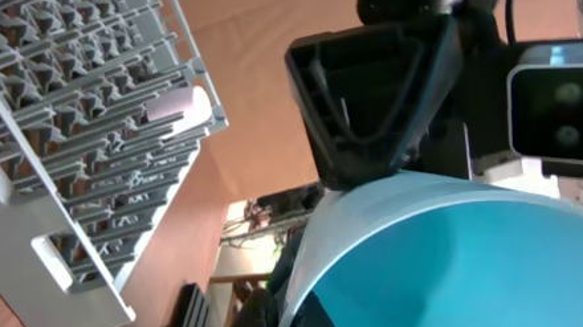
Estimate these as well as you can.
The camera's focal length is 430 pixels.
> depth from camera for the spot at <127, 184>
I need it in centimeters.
47.5 centimeters.
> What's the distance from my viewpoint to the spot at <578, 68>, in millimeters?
157 millimeters.
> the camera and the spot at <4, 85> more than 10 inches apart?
Yes.
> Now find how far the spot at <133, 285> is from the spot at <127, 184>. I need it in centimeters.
16.3 centimeters.
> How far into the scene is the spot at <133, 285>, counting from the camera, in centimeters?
56.1 centimeters.
